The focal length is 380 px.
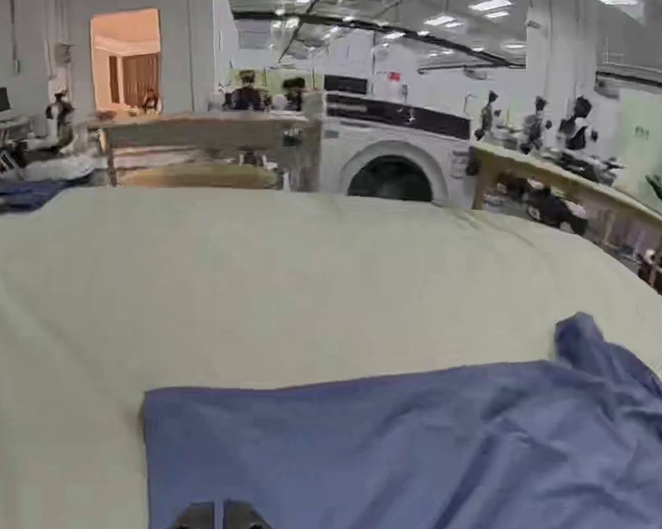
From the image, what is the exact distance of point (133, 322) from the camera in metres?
0.349

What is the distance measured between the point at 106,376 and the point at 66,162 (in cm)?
367.3

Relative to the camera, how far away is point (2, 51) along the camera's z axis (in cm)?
359.8

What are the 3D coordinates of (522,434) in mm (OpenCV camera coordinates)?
(179, 135, 295)

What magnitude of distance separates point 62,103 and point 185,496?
386.6 cm

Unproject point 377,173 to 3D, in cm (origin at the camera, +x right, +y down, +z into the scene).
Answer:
(18.8, -34.9, 146.1)

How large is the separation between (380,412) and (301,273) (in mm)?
262

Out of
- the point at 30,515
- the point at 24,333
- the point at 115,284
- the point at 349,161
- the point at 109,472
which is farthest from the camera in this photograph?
the point at 349,161

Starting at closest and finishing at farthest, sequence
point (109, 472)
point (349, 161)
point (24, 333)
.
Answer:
point (109, 472) < point (24, 333) < point (349, 161)

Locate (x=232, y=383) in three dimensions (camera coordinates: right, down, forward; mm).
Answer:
(-81, 100, 298)

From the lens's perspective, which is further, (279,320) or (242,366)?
(279,320)

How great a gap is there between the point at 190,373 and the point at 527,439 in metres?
0.305

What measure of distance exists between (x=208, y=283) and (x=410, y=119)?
1165 mm

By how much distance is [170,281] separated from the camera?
1.442ft

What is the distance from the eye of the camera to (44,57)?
3.985 m

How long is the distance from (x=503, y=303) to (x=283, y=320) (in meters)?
0.352

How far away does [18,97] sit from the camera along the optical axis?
13.236 feet

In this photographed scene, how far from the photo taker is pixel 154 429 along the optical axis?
233mm

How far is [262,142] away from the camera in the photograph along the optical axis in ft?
4.840

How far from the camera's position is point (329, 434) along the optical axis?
264 mm

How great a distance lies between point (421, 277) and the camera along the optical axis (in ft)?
1.898

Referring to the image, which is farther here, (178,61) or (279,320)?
(178,61)

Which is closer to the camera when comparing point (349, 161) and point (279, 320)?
point (279, 320)
